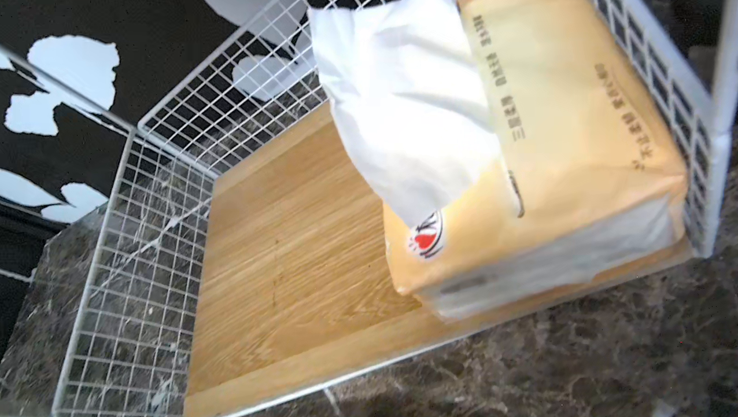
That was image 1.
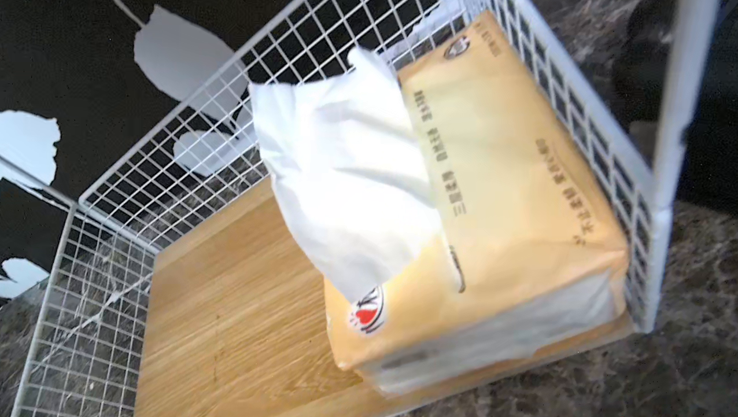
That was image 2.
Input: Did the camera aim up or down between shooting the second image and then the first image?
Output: down
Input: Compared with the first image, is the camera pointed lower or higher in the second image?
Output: higher
